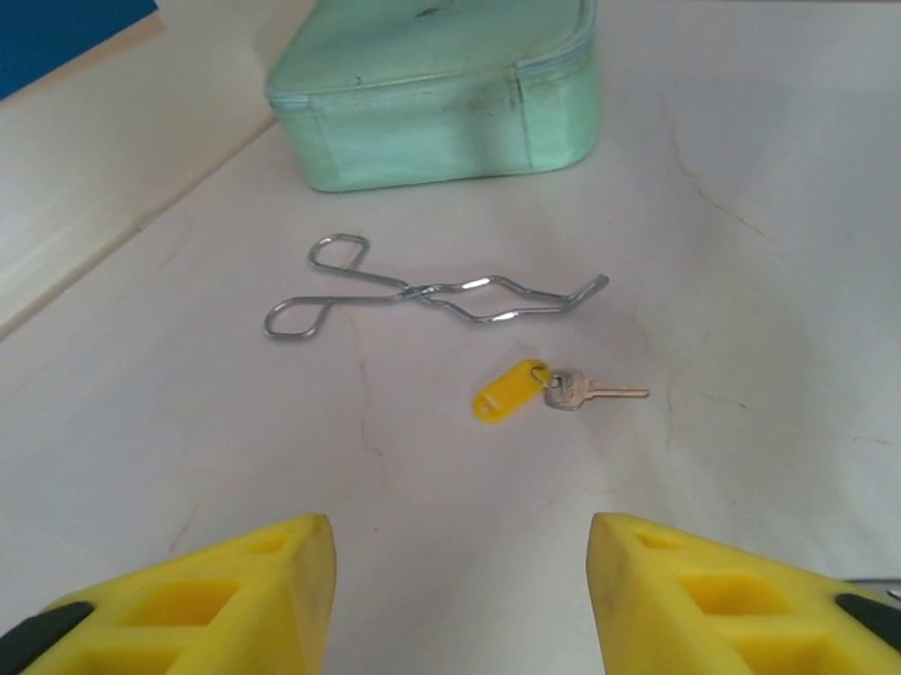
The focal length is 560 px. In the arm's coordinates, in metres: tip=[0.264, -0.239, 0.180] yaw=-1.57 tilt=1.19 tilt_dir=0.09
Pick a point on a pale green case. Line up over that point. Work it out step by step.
Pale green case: at (437, 85)
Spot straight below the gripper: below the image
Error right in the image ≈ -0.030 m
Error up in the image ≈ 0.354 m
Image right, in the arm's axes = (cos(yaw), sin(yaw)) = (cos(-1.57), sin(-1.57)) = (0.001, -1.000)
Image up, in the arm's axes = (-sin(yaw), cos(yaw)) = (1.000, 0.001)
Move = error right × image right + error up × image up = -0.030 × (0.001, -1.000) + 0.354 × (1.000, 0.001) = (0.354, 0.030) m
New position = tip + move = (0.264, -0.239) + (0.354, 0.030) = (0.618, -0.209) m
Distance to move = √(0.354² + 0.030²) = 0.355 m
Lined up to begin with (within 0.02 m)? 0.355 ≥ 0.02, so no
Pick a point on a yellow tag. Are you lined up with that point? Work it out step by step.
Yellow tag: at (510, 390)
Spot straight below the gripper: below the image
Error right in the image ≈ -0.006 m
Error up in the image ≈ 0.146 m
Image right, in the arm's axes = (cos(yaw), sin(yaw)) = (cos(-1.57), sin(-1.57)) = (0.001, -1.000)
Image up, in the arm's axes = (-sin(yaw), cos(yaw)) = (1.000, 0.001)
Move = error right × image right + error up × image up = -0.006 × (0.001, -1.000) + 0.146 × (1.000, 0.001) = (0.146, 0.006) m
New position = tip + move = (0.264, -0.239) + (0.146, 0.006) = (0.410, -0.233) m
Distance to move = √(0.146² + 0.006²) = 0.146 m
Lined up (within 0.02 m)? 0.146 ≥ 0.02, so no
